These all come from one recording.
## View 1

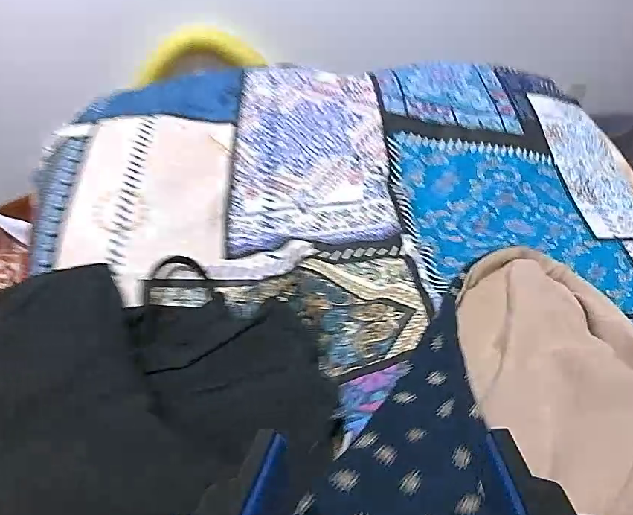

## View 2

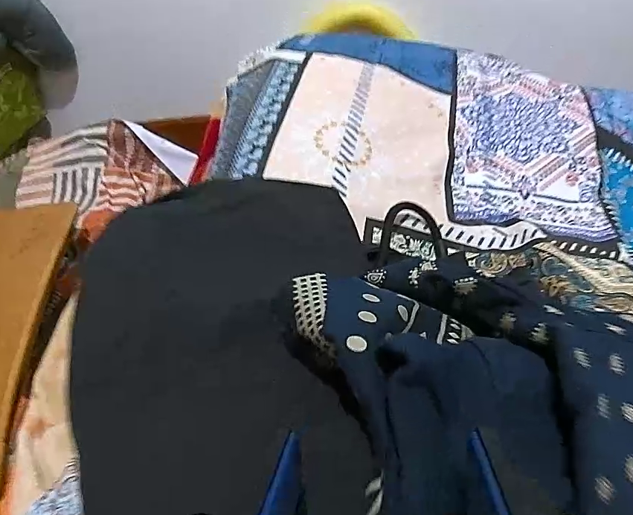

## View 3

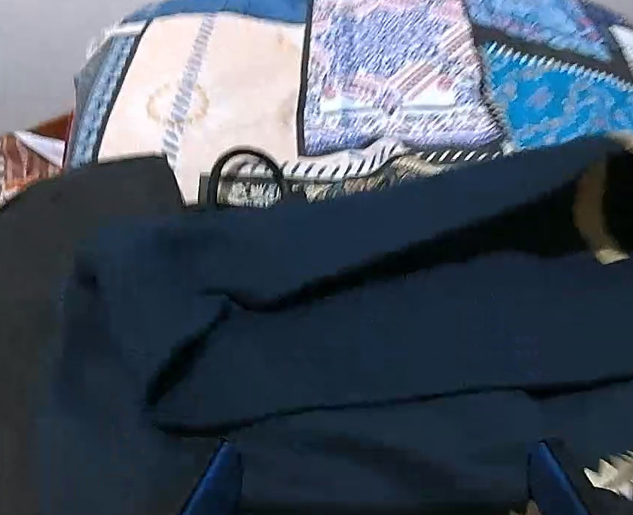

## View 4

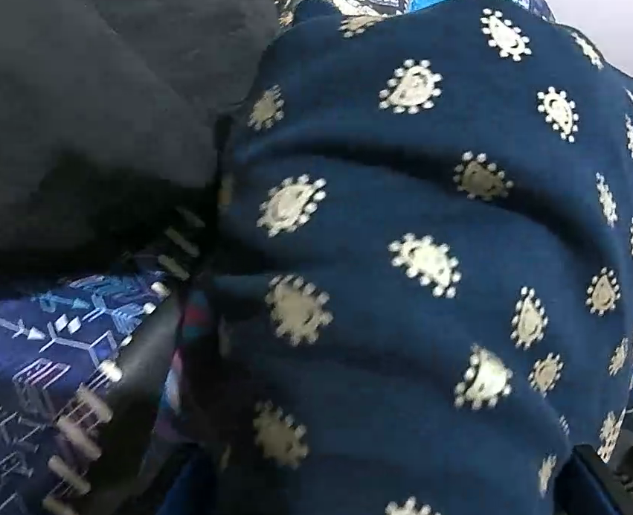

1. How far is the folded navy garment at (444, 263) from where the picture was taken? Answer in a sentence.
That's 7.1 centimetres.
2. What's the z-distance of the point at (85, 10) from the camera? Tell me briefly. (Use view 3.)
Approximately 99.5 centimetres.
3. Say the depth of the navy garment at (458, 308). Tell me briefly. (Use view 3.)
Approximately 14.2 centimetres.
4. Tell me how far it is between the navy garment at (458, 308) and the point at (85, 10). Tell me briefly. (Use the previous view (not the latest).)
Close to 130.0 centimetres.
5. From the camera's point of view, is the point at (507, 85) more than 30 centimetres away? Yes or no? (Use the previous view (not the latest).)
Yes.
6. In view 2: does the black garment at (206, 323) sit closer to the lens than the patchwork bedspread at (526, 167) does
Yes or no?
Yes.
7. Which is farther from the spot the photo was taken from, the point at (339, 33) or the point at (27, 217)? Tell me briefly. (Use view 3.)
Farther: the point at (339, 33)
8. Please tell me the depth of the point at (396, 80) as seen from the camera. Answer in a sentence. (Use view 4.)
The point at (396, 80) sits about 7.6 centimetres away.
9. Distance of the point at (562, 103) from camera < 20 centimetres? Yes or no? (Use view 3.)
No.
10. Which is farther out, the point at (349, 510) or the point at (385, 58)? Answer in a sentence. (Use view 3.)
It would be the point at (385, 58).
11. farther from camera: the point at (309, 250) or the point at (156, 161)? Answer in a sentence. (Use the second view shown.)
The point at (156, 161) is the more distant one.
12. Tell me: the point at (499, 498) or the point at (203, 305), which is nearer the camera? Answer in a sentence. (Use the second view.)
Pretty sure it's the point at (499, 498).
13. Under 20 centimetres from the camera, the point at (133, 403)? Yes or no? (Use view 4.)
Yes.
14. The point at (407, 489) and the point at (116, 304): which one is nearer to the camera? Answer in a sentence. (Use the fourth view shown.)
The point at (407, 489) is closer.
